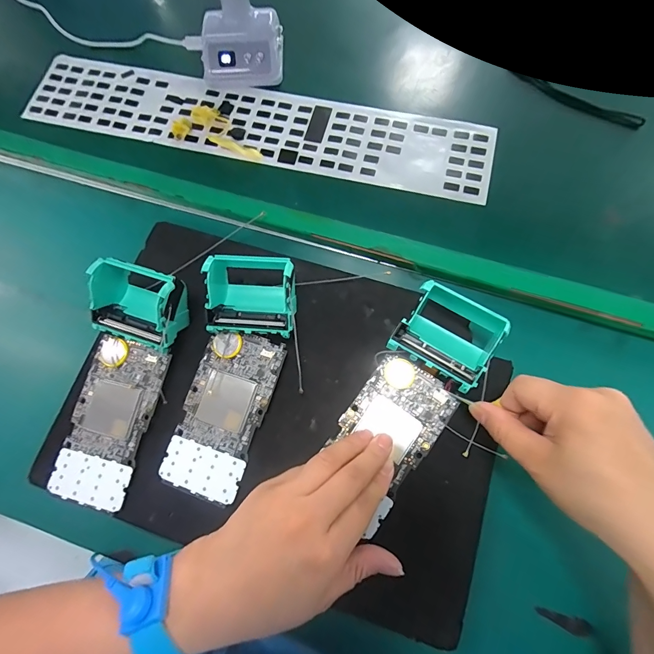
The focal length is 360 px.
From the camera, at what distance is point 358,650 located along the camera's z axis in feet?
0.810

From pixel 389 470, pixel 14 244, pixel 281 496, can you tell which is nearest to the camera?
pixel 281 496

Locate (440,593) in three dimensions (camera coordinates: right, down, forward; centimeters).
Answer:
(8.2, 19.2, 25.7)

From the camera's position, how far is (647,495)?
177 millimetres

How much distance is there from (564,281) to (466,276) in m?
0.083

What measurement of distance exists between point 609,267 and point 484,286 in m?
0.106

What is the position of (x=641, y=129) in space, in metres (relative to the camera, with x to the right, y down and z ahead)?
(0.298, -0.187, 0.338)

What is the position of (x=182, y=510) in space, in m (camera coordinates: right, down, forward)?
(-0.111, 0.141, 0.275)

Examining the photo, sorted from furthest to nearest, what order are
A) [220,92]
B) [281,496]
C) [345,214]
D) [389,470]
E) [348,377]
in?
[220,92] > [345,214] > [348,377] > [389,470] > [281,496]

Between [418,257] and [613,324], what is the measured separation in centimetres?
16.9

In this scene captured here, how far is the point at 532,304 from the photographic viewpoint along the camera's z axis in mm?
313

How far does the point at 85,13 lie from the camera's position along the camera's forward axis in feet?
1.889

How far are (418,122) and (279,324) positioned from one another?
246 millimetres

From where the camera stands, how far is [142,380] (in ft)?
0.952

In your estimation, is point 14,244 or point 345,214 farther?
point 14,244

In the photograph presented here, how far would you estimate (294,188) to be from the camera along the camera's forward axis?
336mm

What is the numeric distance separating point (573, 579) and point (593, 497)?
119 millimetres

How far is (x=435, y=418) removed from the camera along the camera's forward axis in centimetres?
27.5

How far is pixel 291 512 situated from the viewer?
21.8cm

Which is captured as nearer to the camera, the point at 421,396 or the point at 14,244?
the point at 421,396

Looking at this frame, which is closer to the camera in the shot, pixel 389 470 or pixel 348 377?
pixel 389 470

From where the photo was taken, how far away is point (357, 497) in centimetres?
23.1

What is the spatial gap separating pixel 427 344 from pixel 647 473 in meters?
0.144
